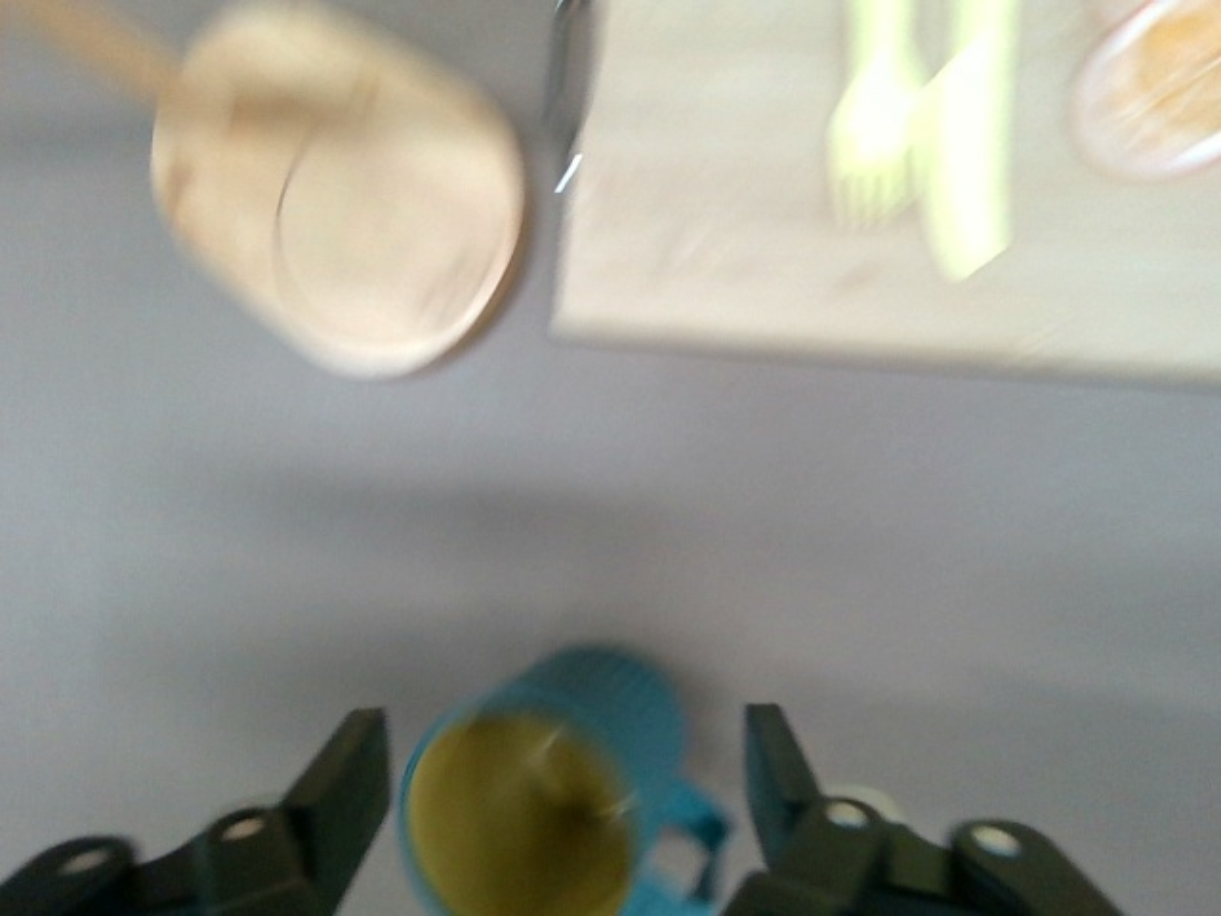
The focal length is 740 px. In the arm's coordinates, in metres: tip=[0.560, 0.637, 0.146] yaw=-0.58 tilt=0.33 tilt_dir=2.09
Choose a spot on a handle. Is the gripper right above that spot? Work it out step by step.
Handle: pixel (689, 800)
Where the gripper would land: (690, 615)
Gap right in the image ≈ 0.000 m
Gap up in the image ≈ -0.073 m
Image right, in the arm's axes = (cos(yaw), sin(yaw)) = (cos(-0.58), sin(-0.58)) = (0.836, -0.548)
Image up, in the arm's axes = (-sin(yaw), cos(yaw)) = (0.548, 0.836)
Move = gap right · image right + gap up · image up = 0.000 · (0.836, -0.548) + (-0.073) · (0.548, 0.836) = (-0.040, -0.061) m
New position = tip + move = (0.560, 0.637) + (-0.040, -0.061) = (0.520, 0.576) m
Distance to move = √((-0.040)² + (-0.061)²) = 0.073 m
Lined up (within 0.02 m)? 0.073 ≥ 0.02, so no
